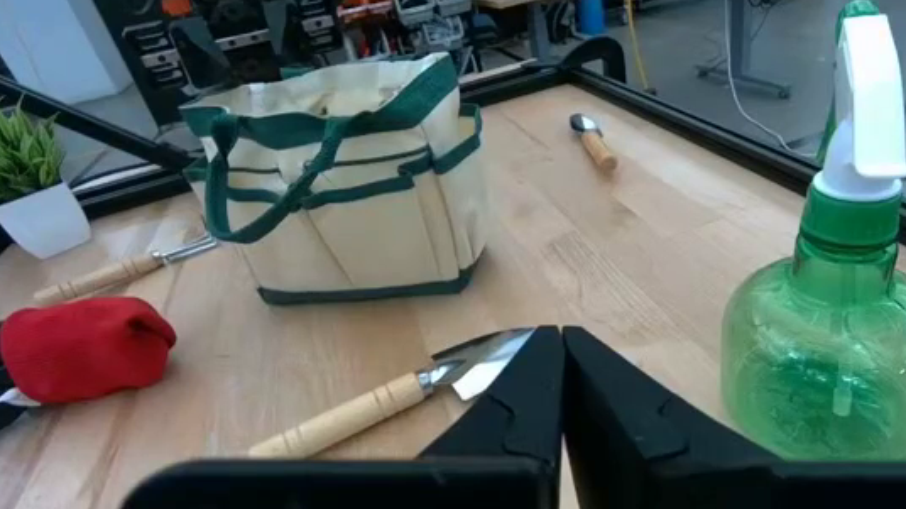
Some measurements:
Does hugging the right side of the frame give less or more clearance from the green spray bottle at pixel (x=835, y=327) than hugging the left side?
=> Less.
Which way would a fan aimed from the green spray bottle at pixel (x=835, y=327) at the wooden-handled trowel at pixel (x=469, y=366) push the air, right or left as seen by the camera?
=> Left.
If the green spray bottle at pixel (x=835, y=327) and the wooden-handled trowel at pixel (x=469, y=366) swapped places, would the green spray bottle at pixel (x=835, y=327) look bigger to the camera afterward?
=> No.
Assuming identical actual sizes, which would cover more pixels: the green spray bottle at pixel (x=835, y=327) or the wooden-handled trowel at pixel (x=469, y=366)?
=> The green spray bottle.
